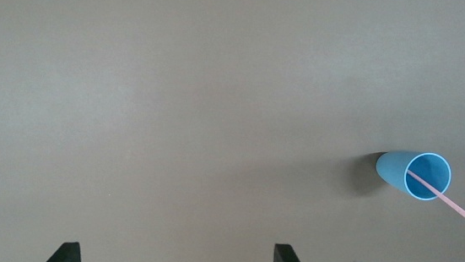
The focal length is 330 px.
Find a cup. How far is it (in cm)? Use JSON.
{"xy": [395, 168], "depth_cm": 56.4}
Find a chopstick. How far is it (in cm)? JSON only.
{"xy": [441, 196], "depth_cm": 49.4}
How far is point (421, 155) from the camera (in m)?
0.54
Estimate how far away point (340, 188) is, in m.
0.63
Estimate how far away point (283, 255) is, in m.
0.14
